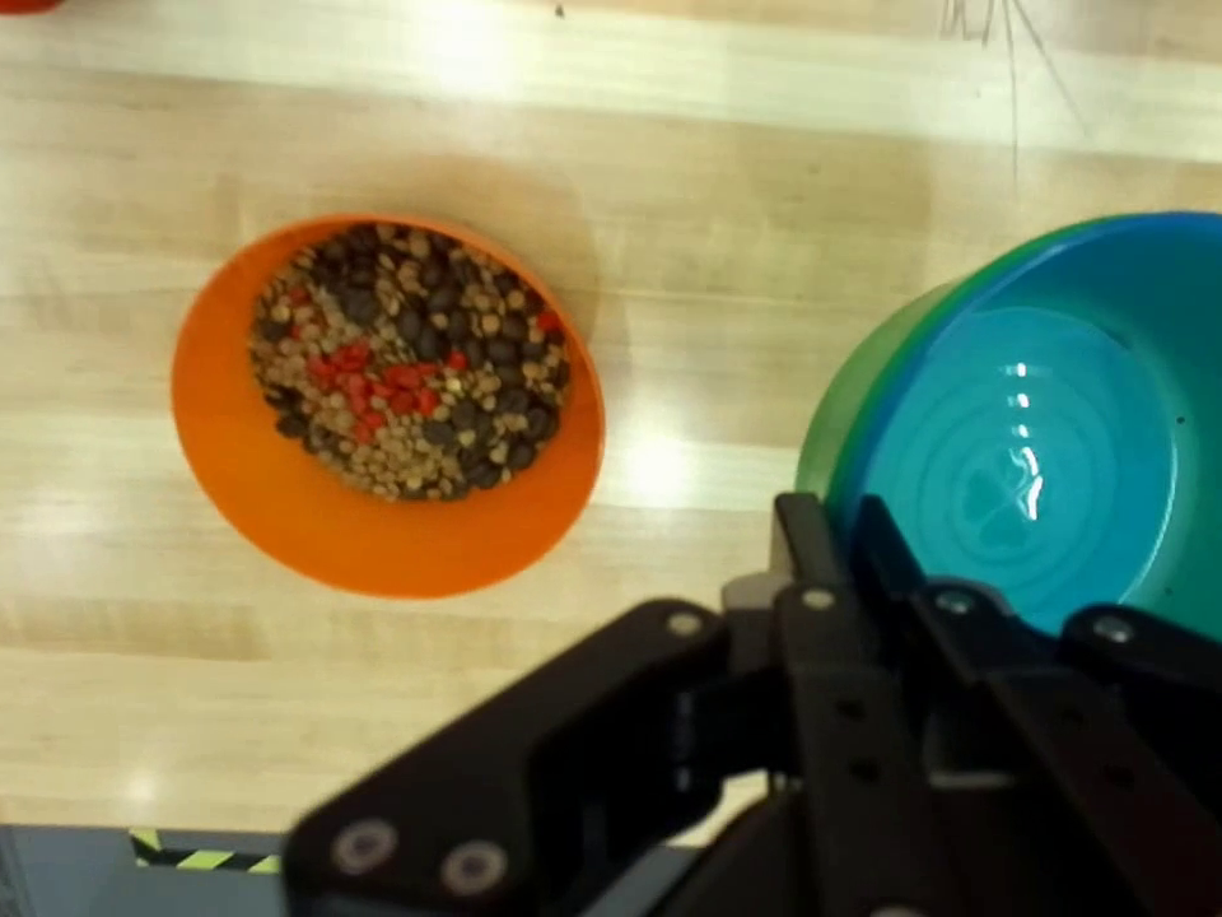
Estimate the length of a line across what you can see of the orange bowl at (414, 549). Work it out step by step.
Real size ≈ 12.0 cm
Edge pixels: (172, 405), (601, 405)
Size in pixels = 601 - 172 = 429 px
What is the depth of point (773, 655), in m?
0.119
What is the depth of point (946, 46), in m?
0.263
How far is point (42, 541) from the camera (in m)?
0.328
